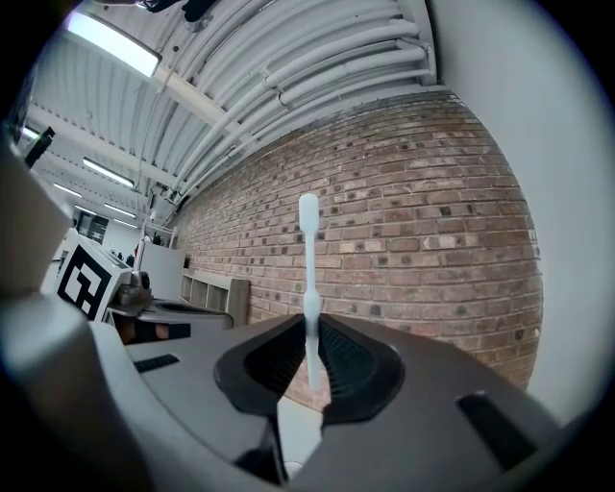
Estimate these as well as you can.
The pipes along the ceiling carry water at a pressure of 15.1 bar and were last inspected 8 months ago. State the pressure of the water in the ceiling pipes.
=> 15.1 bar
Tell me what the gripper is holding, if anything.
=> The gripper is holding a slim white object with a rounded, elongated head that looks like a toothbrush.
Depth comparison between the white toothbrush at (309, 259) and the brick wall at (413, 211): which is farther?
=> the brick wall
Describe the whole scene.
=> A gripper with dark fingertips holds a slim white item upright in an indoor space, seen through a wide fisheye lens. Behind it is a reddish-brown brick wall, with a plain pale wall to the right. Overhead is a white corrugated ceiling with pipes and bright strip lights, and a white surface with a black-and-white marker is on the left.
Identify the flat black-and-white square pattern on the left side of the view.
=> It is a printed square marker, similar to a fiducial tag, on a white surface.
